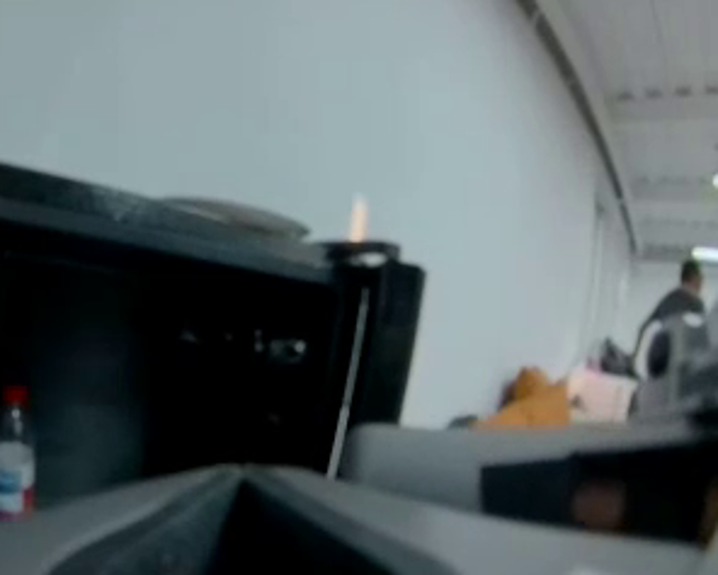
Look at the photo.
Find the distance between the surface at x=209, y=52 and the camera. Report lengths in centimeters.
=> In this image, the depth of the surface at x=209, y=52 is roughly 56.8 centimeters.
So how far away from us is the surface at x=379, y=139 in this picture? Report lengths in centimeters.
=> From the viewpoint of this photo, the surface at x=379, y=139 is 92.7 centimeters away.
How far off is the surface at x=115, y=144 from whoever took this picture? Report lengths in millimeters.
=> In this image, the depth of the surface at x=115, y=144 is roughly 461 millimeters.
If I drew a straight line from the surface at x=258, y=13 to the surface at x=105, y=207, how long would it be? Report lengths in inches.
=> The distance from the surface at x=258, y=13 to the surface at x=105, y=207 is 27.4 inches.
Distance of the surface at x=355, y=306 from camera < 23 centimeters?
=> No
